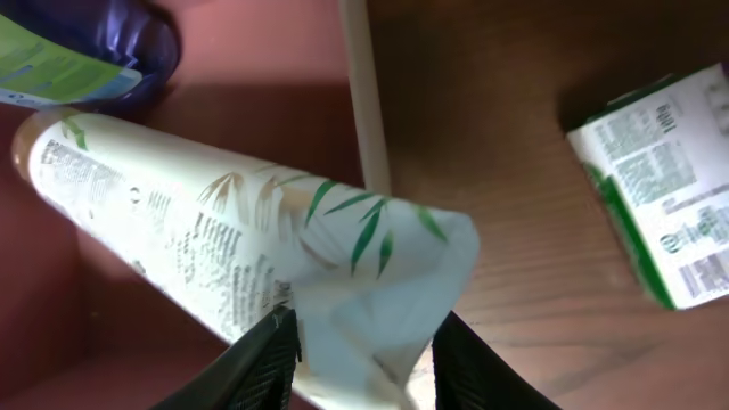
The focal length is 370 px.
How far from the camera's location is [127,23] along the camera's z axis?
16.6 centimetres

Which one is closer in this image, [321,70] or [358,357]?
[358,357]

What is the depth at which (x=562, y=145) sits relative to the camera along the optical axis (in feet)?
0.580

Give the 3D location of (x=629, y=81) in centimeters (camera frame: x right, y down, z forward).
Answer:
(12.5, -5.7, 17.1)

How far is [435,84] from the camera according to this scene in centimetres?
18.5

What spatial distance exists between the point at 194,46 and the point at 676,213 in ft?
0.795

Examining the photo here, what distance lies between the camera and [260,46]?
0.196 meters

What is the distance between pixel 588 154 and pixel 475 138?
0.049m

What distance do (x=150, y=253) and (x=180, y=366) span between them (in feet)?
0.354

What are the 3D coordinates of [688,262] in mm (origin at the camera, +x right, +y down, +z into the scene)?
(131, 24, 146)

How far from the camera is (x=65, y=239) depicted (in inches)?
8.19

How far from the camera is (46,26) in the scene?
138 mm

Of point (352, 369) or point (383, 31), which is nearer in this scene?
point (352, 369)

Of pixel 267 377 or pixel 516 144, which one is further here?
pixel 516 144

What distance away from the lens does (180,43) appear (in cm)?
20.3

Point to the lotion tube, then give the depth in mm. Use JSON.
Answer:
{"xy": [228, 228], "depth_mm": 105}

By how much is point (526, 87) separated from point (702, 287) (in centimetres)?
11.0

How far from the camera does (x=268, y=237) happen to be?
0.326ft
